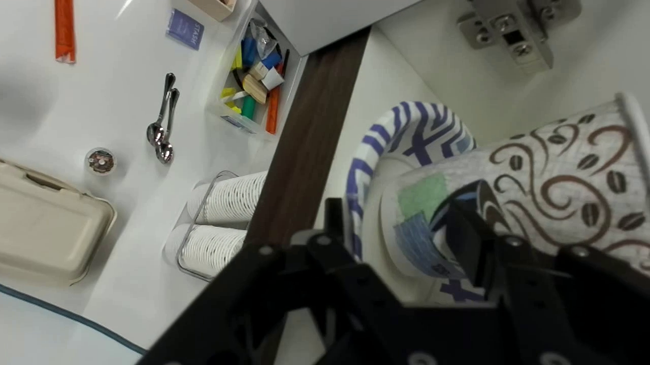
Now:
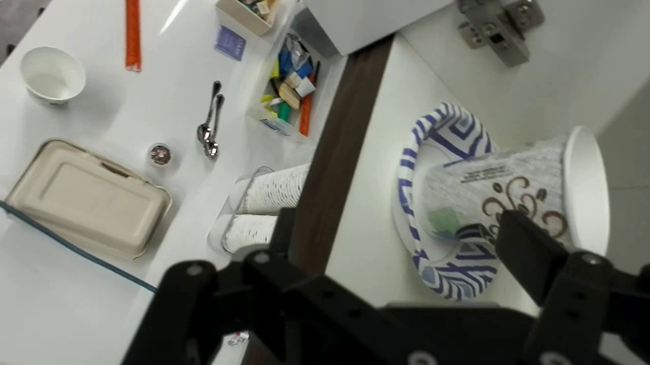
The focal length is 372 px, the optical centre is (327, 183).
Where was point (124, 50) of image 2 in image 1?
[53, 38]
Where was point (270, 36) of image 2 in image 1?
[232, 22]
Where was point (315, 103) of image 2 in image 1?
[283, 97]
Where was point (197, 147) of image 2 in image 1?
[147, 149]
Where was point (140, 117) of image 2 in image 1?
[76, 117]
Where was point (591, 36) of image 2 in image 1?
[641, 35]
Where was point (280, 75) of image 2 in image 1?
[244, 66]
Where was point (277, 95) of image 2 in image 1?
[241, 88]
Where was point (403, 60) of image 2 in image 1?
[381, 60]
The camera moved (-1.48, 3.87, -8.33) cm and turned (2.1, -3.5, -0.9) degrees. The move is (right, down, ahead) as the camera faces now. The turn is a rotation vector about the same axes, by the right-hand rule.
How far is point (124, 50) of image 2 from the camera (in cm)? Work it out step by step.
In image 1: (53, 38)
Lens distortion: small
Corrected for the turn = (53, 38) rotated by (-2.1, 3.5, 0.9) degrees = (92, 55)
Disparity in x = 92 - 124 = -32 px
Pixels from centre = 92 - 327 = -235 px
Depth = (focal length * move right - pixels from centre * move ahead) / disparity = (372 * (-1.48) - (-235) * (-8.33)) / (-32) = (-550.56 - 1957.55) / (-32) = -2508.11 / (-32) = 78.4 cm
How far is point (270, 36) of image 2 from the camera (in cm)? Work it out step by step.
In image 1: (232, 22)
Lens distortion: small
Corrected for the turn = (232, 22) rotated by (-2.1, 3.5, 0.9) degrees = (259, 39)
Disparity in x = 259 - 270 = -11 px
Pixels from centre = 259 - 327 = -68 px
Depth = (focal length * move right - pixels from centre * move ahead) / disparity = (372 * (-1.48) - (-68) * (-8.33)) / (-11) = (-550.56 - 566.44) / (-11) = -1117 / (-11) = 101.5 cm
